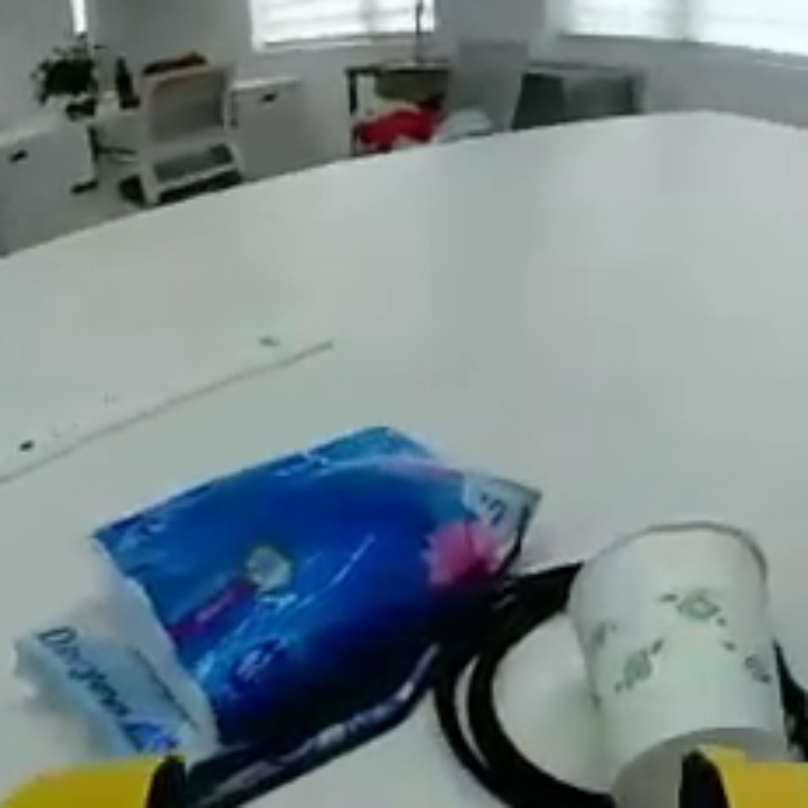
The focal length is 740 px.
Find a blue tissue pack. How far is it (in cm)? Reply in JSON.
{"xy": [260, 648], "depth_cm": 23.6}
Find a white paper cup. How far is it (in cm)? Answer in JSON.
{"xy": [669, 606], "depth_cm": 22.0}
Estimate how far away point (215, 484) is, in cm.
26.5
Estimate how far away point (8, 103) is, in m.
4.027
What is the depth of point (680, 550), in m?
0.239
